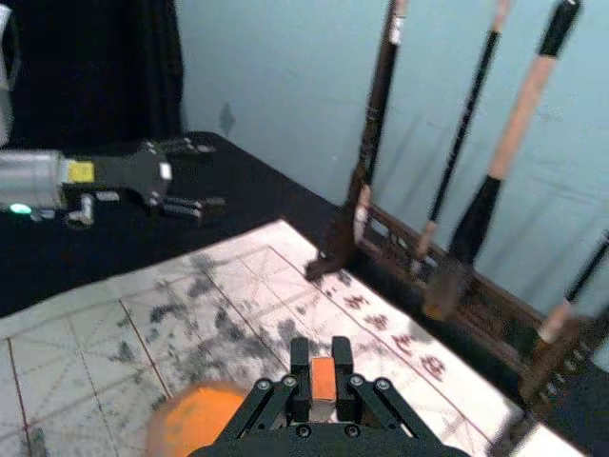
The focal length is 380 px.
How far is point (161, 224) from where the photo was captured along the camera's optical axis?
1.732 ft

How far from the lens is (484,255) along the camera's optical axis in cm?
44.3

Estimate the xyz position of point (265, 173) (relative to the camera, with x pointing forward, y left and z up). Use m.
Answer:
(0.695, 0.069, 0.102)

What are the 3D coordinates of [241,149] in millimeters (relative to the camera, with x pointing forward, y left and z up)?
(789, 129, 168)

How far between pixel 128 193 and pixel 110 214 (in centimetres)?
20.5

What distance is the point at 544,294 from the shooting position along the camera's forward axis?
402mm

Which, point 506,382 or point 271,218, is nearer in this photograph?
point 506,382

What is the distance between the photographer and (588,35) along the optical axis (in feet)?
1.044

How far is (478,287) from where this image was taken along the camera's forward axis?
0.318 meters

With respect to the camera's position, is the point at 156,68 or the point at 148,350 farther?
the point at 156,68

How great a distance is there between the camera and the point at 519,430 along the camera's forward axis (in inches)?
11.10

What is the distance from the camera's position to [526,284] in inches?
16.32

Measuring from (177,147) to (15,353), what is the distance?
248 mm

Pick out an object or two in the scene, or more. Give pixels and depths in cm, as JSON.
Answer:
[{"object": "block", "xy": [324, 379], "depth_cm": 13.9}]

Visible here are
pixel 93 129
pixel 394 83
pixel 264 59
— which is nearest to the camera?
pixel 394 83

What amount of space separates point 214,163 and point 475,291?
1.764 feet

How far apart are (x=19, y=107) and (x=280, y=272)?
2.353 feet

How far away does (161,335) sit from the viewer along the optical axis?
36.8cm
